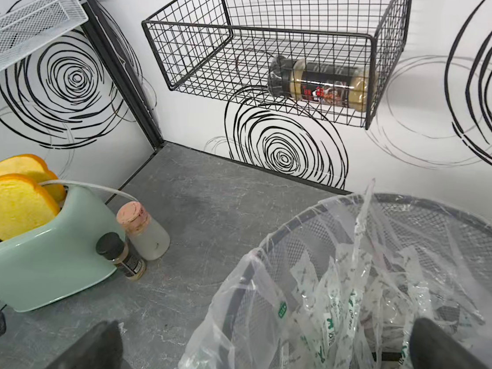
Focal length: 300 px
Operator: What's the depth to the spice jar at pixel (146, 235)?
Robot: about 22.1 in
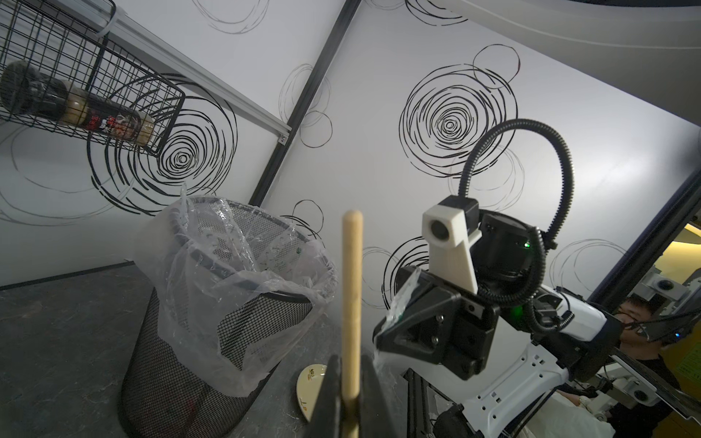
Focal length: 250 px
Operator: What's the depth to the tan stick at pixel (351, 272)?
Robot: about 2.5 in
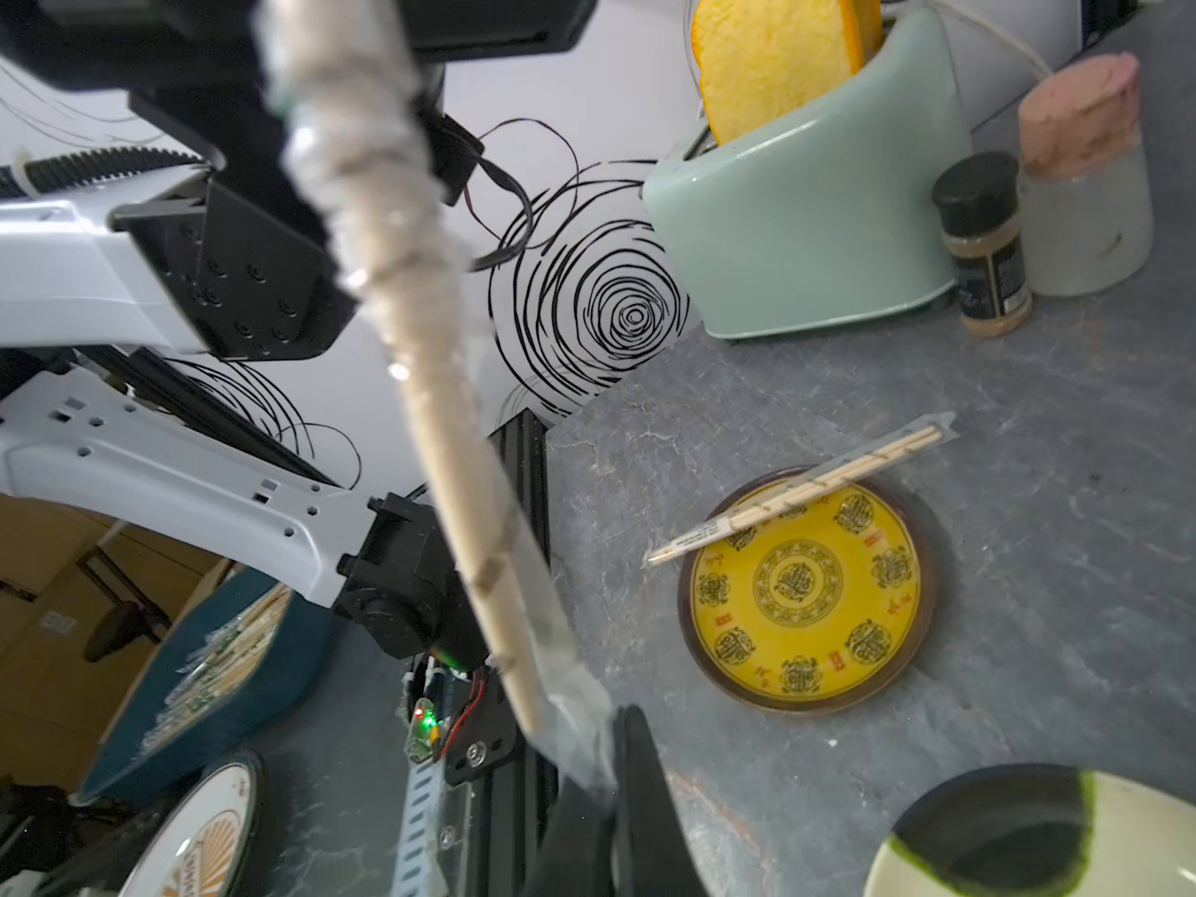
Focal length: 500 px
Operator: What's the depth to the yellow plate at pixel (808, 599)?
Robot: about 11.8 in
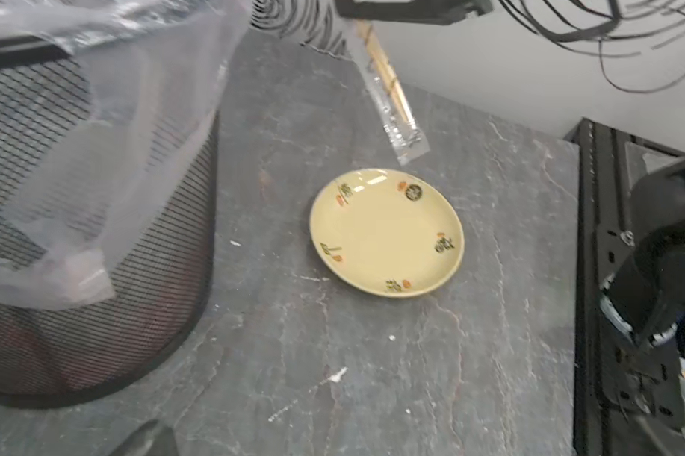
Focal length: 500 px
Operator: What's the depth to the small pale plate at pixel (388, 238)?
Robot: about 19.4 in
